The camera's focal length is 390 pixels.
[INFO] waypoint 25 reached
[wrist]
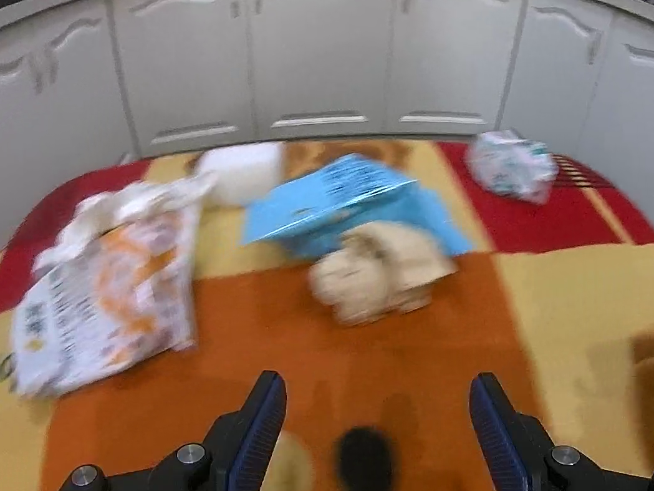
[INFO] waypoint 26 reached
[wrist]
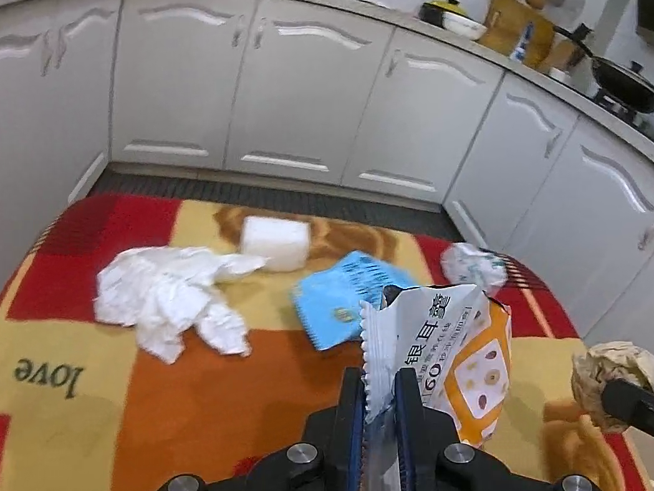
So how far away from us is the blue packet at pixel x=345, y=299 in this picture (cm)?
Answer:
about 27.9 centimeters
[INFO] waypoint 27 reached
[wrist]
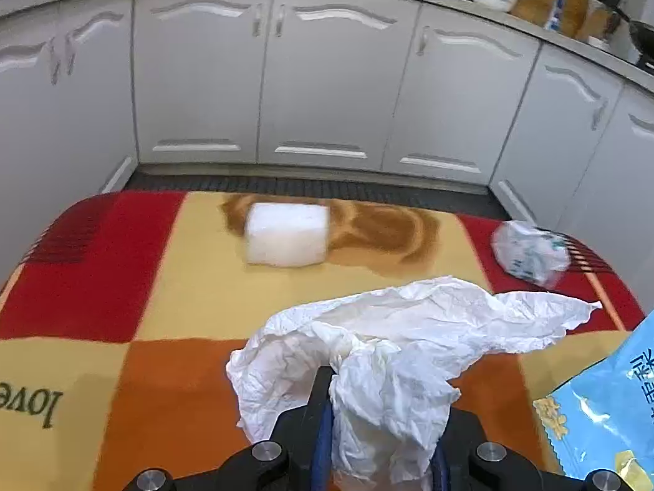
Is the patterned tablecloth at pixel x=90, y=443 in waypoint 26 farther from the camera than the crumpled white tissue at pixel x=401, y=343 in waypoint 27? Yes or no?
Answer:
yes
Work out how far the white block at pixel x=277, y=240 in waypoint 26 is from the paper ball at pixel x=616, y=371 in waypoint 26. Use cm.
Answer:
about 26.6 centimeters
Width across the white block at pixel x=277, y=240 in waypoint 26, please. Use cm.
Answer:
about 6.0 centimeters
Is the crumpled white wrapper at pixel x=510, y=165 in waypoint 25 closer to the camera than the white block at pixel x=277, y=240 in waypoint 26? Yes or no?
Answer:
yes
